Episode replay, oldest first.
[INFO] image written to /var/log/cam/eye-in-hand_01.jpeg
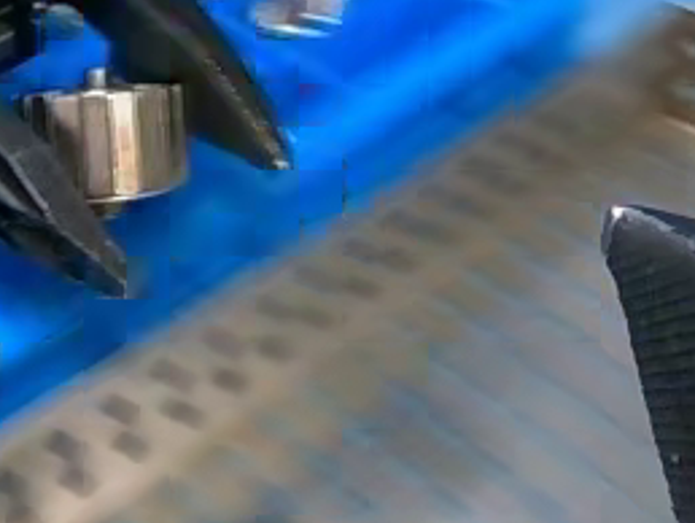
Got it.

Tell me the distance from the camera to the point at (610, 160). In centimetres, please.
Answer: approx. 31.1 centimetres
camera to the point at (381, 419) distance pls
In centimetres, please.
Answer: approx. 25.8 centimetres
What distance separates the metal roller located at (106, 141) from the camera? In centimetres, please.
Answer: approx. 19.9 centimetres
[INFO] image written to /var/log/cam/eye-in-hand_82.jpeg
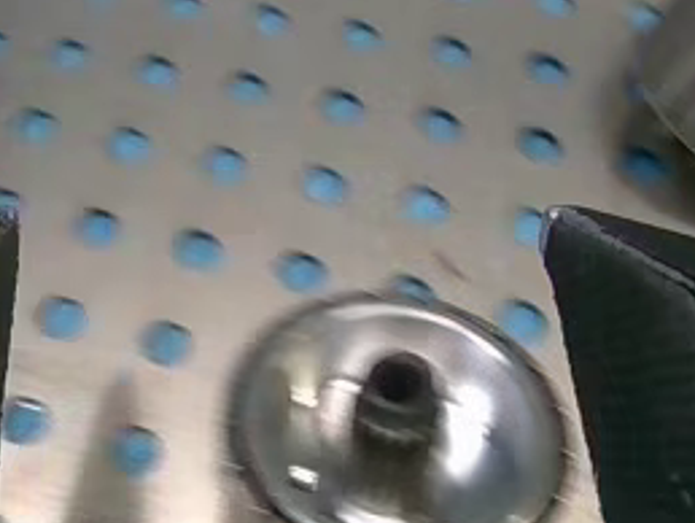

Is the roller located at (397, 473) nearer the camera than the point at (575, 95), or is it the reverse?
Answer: the roller located at (397, 473)
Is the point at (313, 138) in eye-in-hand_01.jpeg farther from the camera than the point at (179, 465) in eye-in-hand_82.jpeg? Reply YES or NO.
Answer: YES
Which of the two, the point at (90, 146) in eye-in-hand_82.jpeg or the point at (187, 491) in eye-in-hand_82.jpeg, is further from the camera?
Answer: the point at (90, 146) in eye-in-hand_82.jpeg
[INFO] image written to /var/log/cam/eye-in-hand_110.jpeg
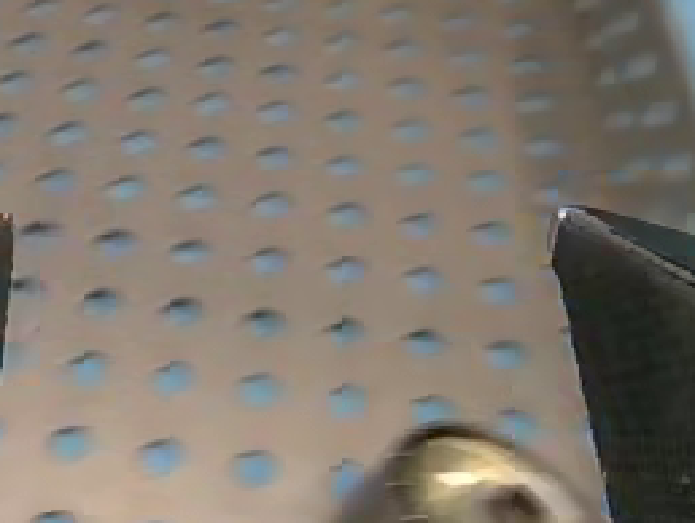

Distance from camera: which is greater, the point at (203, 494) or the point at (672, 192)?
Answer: the point at (672, 192)
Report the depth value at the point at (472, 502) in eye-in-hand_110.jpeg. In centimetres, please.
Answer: approx. 15.2 centimetres
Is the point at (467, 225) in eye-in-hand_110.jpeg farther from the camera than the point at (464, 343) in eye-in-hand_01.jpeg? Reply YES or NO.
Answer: NO
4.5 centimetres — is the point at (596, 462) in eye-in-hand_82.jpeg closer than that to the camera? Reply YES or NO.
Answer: NO
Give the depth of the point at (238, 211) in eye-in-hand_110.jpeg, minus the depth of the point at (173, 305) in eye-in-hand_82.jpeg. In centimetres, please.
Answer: 5.1 centimetres
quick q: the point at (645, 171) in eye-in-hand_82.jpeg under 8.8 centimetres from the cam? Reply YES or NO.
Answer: NO
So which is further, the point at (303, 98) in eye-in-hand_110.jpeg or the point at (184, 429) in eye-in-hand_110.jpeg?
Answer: the point at (303, 98) in eye-in-hand_110.jpeg
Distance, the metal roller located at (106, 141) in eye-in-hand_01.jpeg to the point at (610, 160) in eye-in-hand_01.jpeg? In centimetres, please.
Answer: approx. 16.2 centimetres
